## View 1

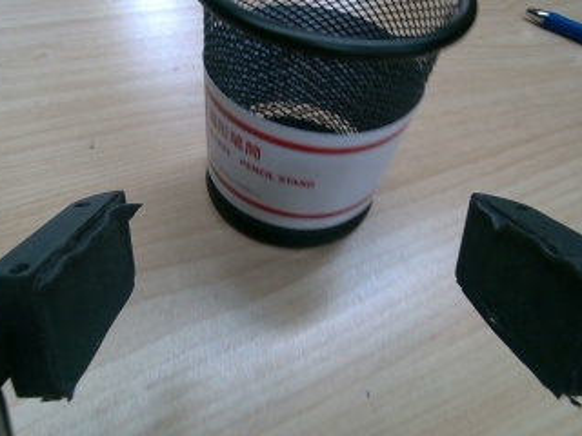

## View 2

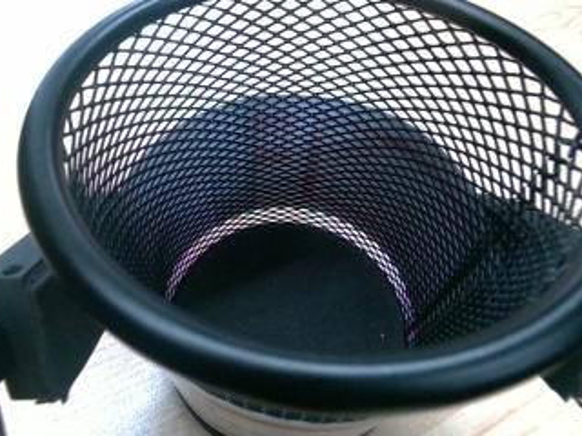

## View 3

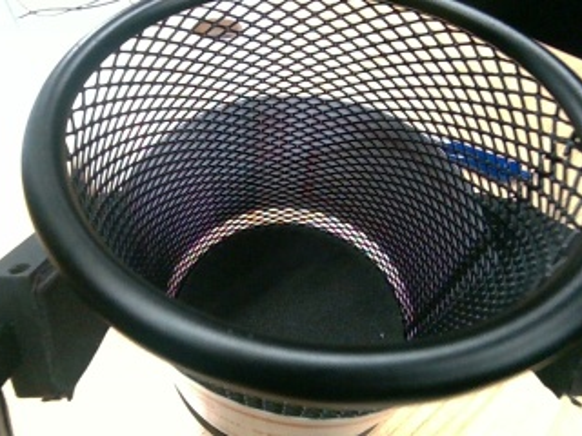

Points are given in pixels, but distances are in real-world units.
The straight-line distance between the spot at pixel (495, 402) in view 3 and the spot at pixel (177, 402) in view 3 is 13.5 centimeters.
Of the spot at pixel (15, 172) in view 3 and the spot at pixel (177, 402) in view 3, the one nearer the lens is the spot at pixel (177, 402) in view 3.
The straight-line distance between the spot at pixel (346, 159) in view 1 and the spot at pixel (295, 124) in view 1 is 2.3 centimeters.
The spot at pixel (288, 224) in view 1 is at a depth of 16.5 centimeters.
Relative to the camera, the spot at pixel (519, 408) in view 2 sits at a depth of 13.1 centimeters.
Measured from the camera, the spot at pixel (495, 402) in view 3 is 17.2 centimeters away.
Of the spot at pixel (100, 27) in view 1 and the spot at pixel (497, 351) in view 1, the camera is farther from the spot at pixel (100, 27) in view 1.
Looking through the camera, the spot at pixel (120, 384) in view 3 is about 16.5 centimeters away.
